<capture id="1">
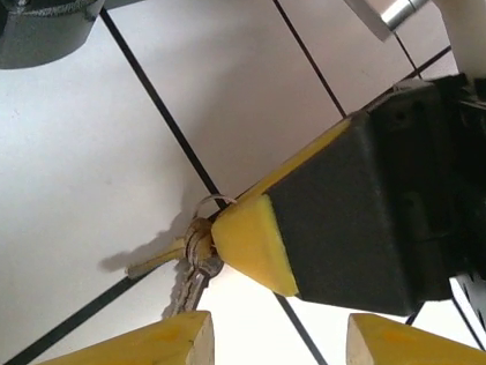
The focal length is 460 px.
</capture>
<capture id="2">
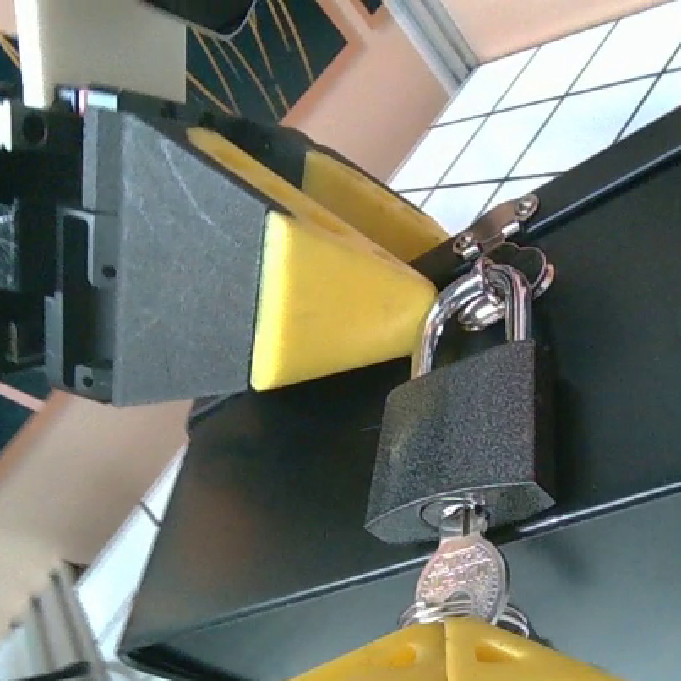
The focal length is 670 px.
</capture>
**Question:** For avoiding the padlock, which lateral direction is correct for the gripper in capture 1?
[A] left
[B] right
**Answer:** [B] right

